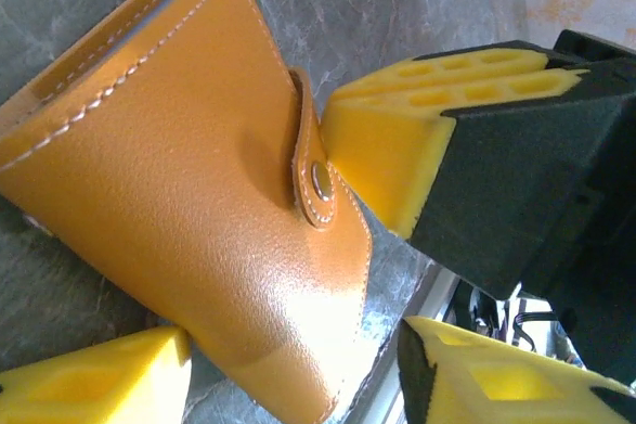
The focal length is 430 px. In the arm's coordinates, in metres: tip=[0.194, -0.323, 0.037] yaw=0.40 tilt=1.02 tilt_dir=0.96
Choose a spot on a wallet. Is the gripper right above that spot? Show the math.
Wallet: at (163, 149)
Where the gripper would land: (280, 338)
Error right in the image ≈ -0.029 m
Error up in the image ≈ 0.041 m
Image right, in the arm's axes = (cos(yaw), sin(yaw)) = (cos(0.40), sin(0.40)) = (0.921, 0.389)
Image up, in the arm's axes = (-sin(yaw), cos(yaw)) = (-0.389, 0.921)
Move = error right · image right + error up · image up = -0.029 · (0.921, 0.389) + 0.041 · (-0.389, 0.921) = (-0.043, 0.026) m
Goal = tip + move = (0.194, -0.323) + (-0.043, 0.026) = (0.151, -0.297) m
Distance to move = √((-0.043)² + 0.026²) = 0.050 m
Lined up (within 0.02 m)? 0.050 ≥ 0.02, so no
